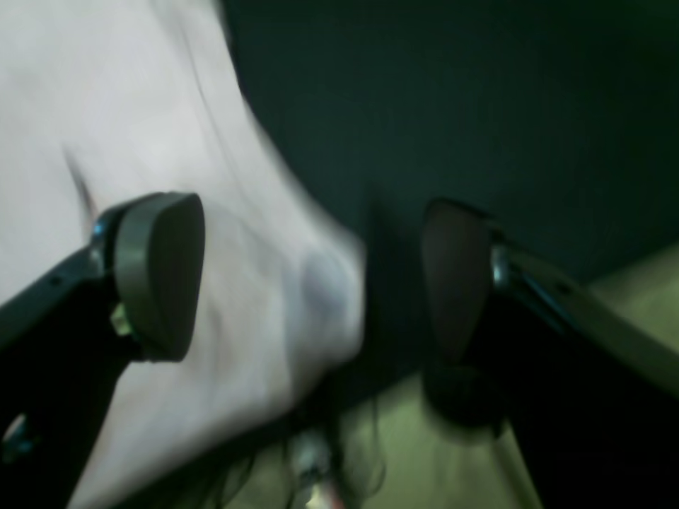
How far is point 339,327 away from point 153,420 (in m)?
0.126

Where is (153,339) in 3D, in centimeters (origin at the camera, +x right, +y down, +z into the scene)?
(-3.9, 1.8, 7.8)

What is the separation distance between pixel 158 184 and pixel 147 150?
20 millimetres

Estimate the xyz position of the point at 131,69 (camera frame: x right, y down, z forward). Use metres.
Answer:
(-0.114, -0.102, 0.204)

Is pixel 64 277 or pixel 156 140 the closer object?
pixel 64 277

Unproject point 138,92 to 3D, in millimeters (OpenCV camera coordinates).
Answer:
(-111, -89, 204)

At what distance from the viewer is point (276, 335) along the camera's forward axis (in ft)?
0.671

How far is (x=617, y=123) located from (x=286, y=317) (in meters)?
0.175

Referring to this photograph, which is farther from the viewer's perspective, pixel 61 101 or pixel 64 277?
pixel 61 101

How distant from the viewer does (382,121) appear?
18.9 cm

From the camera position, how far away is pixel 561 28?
0.176 m

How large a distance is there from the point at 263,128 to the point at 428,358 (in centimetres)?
14.3

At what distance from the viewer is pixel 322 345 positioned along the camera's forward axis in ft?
0.663

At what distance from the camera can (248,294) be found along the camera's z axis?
205 mm

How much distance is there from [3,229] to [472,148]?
273 millimetres

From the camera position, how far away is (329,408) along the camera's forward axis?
0.669 ft

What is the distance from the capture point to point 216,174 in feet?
0.660

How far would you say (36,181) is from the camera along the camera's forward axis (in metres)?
0.216

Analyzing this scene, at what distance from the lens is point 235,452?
213 mm

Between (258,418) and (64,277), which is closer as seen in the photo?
(64,277)

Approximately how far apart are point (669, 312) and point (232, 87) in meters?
0.229
